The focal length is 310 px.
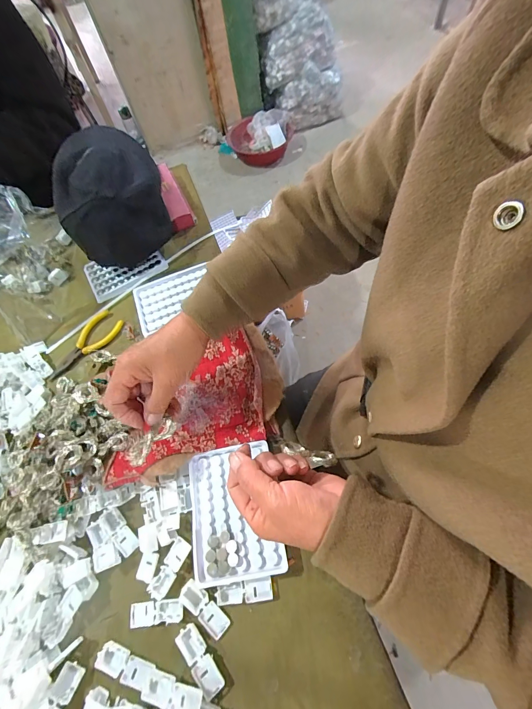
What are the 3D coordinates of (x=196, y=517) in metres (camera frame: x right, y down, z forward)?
(-0.075, 0.176, 0.339)

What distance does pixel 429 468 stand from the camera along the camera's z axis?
0.768 feet

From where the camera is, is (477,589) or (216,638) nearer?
(477,589)

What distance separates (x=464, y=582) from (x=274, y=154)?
1937mm

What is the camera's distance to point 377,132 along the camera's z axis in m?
0.25

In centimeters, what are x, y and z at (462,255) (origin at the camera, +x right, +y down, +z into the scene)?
(9.0, -4.5, 14.4)

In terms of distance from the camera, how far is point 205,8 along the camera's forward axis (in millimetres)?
1369

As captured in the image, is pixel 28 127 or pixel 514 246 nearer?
pixel 514 246

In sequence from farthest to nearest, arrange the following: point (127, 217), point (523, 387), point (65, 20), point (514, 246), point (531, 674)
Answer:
point (65, 20)
point (127, 217)
point (531, 674)
point (523, 387)
point (514, 246)

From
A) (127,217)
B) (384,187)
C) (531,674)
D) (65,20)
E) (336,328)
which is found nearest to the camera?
(531,674)

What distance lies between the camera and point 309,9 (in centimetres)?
149.2

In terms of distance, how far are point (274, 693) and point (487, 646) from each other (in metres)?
0.20

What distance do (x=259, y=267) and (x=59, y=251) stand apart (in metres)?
0.45

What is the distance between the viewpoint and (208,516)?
337 mm

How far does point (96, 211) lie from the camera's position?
17.38 inches

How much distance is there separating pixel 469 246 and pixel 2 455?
520 millimetres

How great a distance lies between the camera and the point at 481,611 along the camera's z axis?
0.656 feet

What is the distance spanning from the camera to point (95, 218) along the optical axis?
44.9 centimetres

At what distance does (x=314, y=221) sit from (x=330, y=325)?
918 millimetres

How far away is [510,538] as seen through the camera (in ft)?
0.55

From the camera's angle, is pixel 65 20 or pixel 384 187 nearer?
pixel 384 187

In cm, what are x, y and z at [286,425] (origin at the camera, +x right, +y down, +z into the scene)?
(2.5, 8.9, 39.0)

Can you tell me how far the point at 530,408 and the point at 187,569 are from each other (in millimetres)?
340
